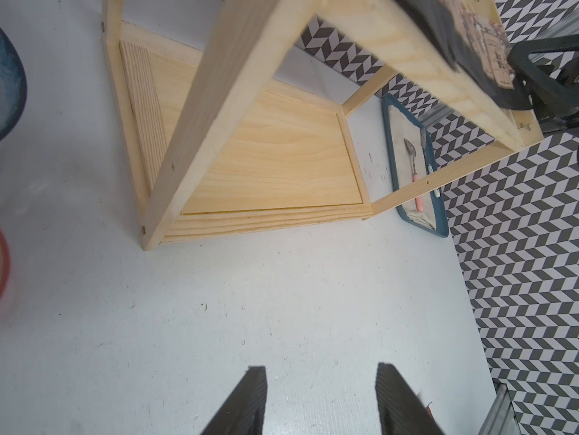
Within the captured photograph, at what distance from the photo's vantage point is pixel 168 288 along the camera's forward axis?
0.682 feet

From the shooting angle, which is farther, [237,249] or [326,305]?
[326,305]

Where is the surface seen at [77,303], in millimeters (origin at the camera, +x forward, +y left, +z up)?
(175, 143, -56)

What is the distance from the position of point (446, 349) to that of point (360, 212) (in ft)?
1.068

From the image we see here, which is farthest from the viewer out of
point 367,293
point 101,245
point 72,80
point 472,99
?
point 367,293

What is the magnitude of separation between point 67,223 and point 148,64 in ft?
0.465

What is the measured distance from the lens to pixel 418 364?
0.376 meters

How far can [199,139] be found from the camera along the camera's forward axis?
0.096m

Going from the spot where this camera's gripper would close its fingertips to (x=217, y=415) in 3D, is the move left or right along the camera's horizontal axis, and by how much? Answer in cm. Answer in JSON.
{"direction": "left", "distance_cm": 2.8}

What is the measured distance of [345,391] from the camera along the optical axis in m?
0.276

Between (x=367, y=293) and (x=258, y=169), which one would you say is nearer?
(x=258, y=169)

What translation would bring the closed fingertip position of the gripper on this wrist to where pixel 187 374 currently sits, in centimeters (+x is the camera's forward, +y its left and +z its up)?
(10.4, 9.0, -6.2)

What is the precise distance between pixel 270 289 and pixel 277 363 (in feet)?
0.227

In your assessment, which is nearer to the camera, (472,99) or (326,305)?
(472,99)

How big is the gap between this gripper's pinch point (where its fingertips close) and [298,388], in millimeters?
189

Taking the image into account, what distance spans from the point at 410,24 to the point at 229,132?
2.58 inches

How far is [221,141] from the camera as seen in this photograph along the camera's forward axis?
3.76 inches

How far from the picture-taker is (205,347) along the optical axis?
20.9 cm

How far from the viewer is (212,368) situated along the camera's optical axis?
20.7 cm

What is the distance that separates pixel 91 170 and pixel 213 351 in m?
0.167

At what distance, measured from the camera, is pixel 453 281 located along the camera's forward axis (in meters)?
0.545

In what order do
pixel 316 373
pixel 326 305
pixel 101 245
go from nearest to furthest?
pixel 101 245 → pixel 316 373 → pixel 326 305

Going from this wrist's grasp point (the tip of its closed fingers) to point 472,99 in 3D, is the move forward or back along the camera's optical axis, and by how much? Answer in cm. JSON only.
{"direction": "forward", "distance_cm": 2.5}

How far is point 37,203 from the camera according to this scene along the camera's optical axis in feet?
0.593

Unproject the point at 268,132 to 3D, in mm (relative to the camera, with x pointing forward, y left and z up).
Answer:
(299, 23, 94)

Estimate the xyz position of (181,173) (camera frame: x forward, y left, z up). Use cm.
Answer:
(11.6, 4.8, 1.8)

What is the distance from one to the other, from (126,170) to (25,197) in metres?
0.061
